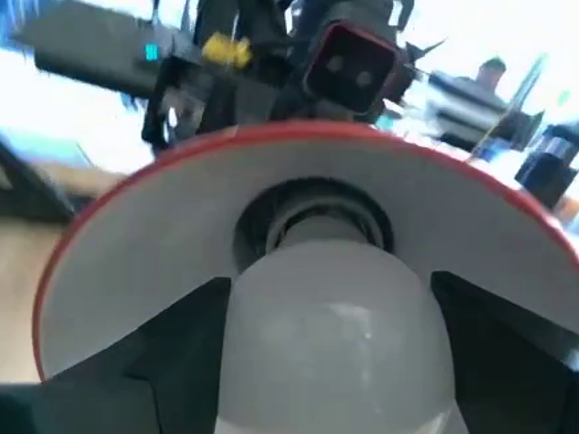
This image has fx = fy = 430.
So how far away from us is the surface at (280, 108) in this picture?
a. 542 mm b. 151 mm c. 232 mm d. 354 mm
c. 232 mm
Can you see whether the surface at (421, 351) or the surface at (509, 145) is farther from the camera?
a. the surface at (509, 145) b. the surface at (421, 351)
a. the surface at (509, 145)
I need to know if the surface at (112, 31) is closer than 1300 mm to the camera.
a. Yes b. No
a. Yes
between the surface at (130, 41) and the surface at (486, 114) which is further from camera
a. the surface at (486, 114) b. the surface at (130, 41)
a. the surface at (486, 114)
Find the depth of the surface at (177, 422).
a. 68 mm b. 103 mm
a. 68 mm
